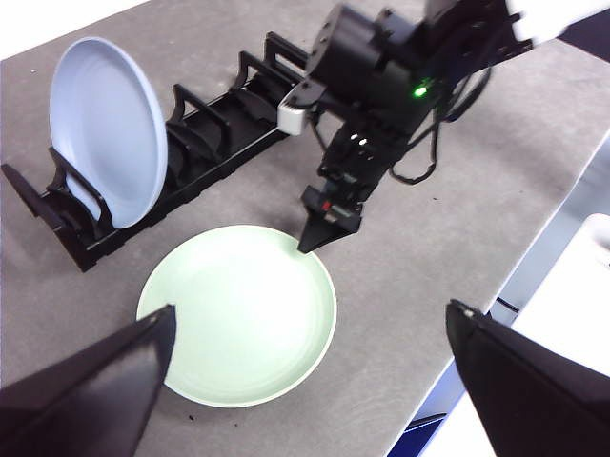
**Question:** Identify whether the rack seen at x=227, y=130 is left or right of the gripper in the image.
[1] left
[2] right
**Answer:** [1]

**Question:** How far do the fingertips need to slide left or right to match up with the green plate seen at x=254, y=300?
[1] 6.2 centimeters left
[2] 6.2 centimeters right
**Answer:** [1]

**Question:** How far should I advance the hand so its fingertips are level with the rack seen at x=227, y=130?
[1] 42.8 centimeters
[2] 22.6 centimeters
**Answer:** [1]

**Question:** find the forward offset of the green plate seen at x=254, y=300 from the fingertips along the approach axis
[1] 29.8 centimeters
[2] 13.8 centimeters
[3] 2.9 centimeters
[4] 6.4 centimeters
**Answer:** [1]

